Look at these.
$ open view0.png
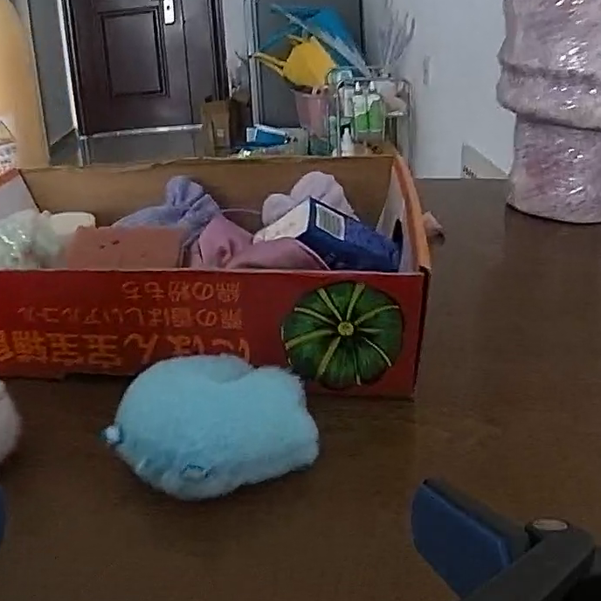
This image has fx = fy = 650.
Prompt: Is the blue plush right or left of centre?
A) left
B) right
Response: A) left

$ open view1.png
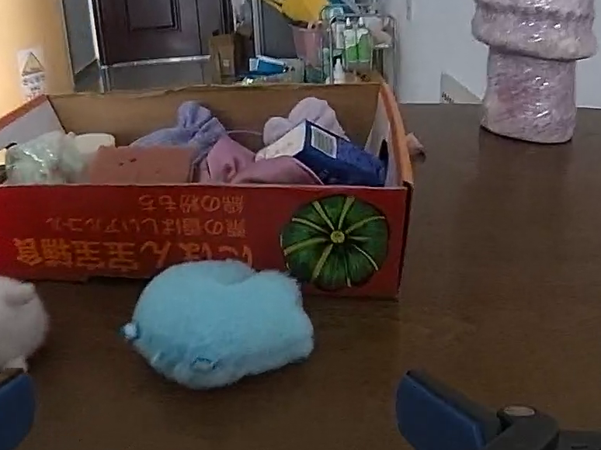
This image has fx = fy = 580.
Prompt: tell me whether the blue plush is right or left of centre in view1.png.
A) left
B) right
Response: A) left

